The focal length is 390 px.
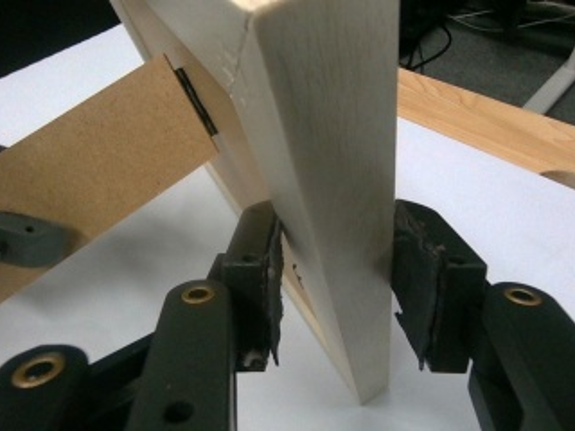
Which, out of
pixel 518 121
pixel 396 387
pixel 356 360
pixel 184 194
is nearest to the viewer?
pixel 356 360

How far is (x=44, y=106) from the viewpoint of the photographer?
0.407 m

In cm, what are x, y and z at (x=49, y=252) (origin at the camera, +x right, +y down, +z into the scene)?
(-10.3, 1.6, 17.1)

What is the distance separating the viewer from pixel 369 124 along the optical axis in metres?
0.062

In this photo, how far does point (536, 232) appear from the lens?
0.817ft

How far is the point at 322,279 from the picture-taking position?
87mm

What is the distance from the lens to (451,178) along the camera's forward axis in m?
0.287

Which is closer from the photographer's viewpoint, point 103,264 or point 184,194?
point 103,264

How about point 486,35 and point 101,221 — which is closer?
point 101,221

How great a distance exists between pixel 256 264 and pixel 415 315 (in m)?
0.038

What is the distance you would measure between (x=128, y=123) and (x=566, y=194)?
0.282 meters

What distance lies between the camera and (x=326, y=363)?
0.690ft

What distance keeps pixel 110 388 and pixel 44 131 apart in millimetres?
142

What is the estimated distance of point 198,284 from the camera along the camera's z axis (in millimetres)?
71

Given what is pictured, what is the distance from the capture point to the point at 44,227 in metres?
0.168

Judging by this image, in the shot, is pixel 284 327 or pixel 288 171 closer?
pixel 288 171

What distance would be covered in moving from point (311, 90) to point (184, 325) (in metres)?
0.040

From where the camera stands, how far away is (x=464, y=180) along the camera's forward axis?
28.5 centimetres

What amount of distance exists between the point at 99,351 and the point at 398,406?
0.555 feet

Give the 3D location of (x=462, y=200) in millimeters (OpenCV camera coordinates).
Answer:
(124, -11, 273)

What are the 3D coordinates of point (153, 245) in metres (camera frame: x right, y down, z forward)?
(-0.093, 0.021, 0.275)

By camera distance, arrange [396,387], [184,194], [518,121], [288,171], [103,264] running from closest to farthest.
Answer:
[288,171]
[396,387]
[103,264]
[184,194]
[518,121]

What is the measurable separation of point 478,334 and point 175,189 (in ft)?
0.894
